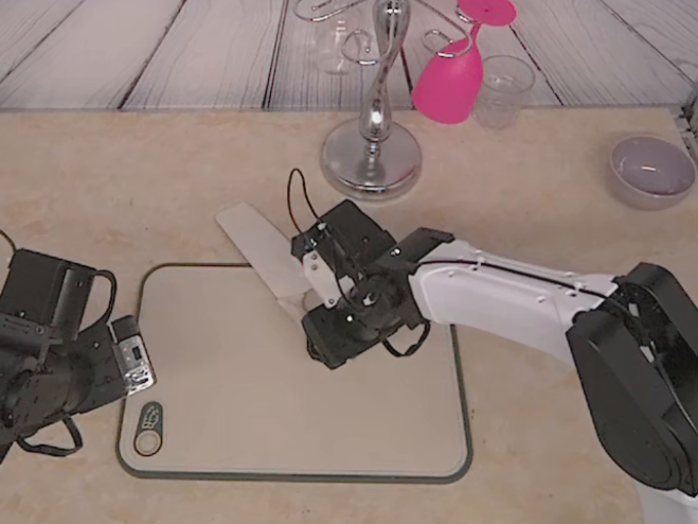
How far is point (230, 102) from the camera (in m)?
1.266
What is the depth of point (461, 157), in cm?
117.9
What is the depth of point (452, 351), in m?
0.962
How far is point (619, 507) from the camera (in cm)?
85.0
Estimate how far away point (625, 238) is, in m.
1.088
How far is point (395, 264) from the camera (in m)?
0.714
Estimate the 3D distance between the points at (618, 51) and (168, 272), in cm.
73.4
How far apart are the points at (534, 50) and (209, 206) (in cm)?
53.6
